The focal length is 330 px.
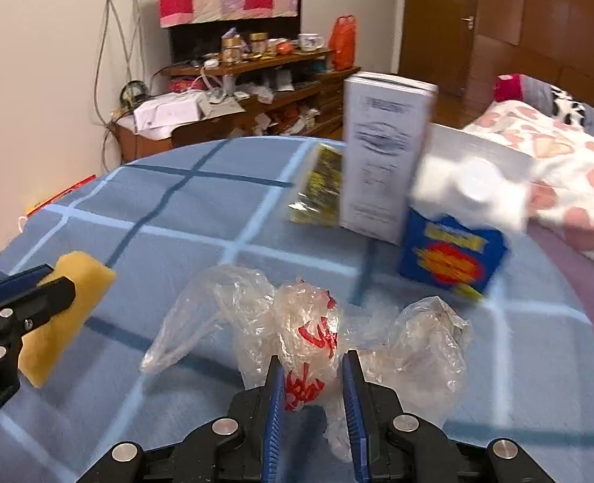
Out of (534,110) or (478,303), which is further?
(534,110)

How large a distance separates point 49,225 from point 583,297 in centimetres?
89.5

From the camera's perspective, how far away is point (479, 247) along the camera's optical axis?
19.2 centimetres

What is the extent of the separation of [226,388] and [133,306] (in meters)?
0.101

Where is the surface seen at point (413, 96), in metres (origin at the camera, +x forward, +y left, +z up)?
(0.190, -0.073, 0.095)

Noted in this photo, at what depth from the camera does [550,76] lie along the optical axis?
78.21 inches

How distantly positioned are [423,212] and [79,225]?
0.321 m

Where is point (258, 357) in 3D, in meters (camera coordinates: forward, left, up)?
(0.125, 0.016, -0.045)

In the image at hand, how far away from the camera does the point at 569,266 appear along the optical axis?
49.5 cm

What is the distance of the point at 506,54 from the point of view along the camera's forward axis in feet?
7.139

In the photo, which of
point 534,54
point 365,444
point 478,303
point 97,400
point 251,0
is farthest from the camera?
point 534,54

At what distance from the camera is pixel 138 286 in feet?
0.779

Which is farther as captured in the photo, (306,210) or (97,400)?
(306,210)

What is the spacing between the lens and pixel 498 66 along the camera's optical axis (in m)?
2.295

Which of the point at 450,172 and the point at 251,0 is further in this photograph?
the point at 251,0

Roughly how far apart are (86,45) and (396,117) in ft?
4.814

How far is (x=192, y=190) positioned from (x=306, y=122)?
1552 millimetres

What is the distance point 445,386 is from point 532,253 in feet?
0.694

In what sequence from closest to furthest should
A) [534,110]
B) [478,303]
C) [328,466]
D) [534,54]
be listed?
[328,466]
[478,303]
[534,110]
[534,54]

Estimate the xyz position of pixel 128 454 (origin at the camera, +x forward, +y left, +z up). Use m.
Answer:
(0.057, 0.039, -0.047)

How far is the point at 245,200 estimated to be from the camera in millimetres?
321

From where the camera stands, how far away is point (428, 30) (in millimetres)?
2929

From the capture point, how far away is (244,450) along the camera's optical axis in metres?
0.065
